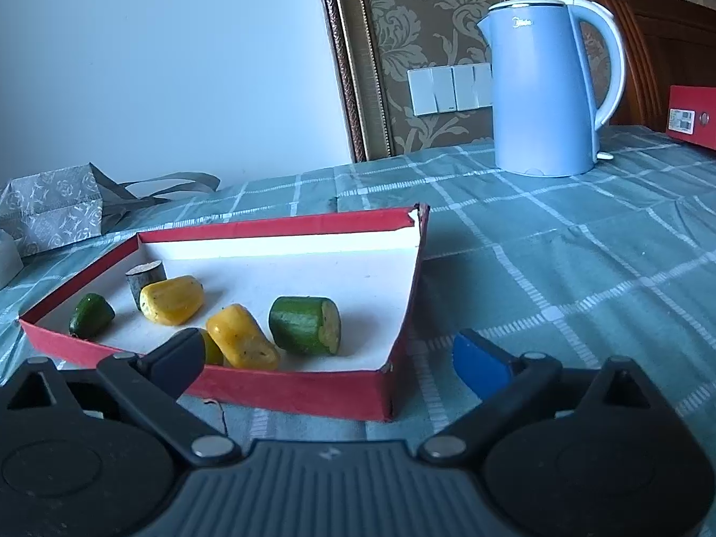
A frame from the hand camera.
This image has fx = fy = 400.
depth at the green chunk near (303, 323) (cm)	21.5
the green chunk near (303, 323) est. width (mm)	41
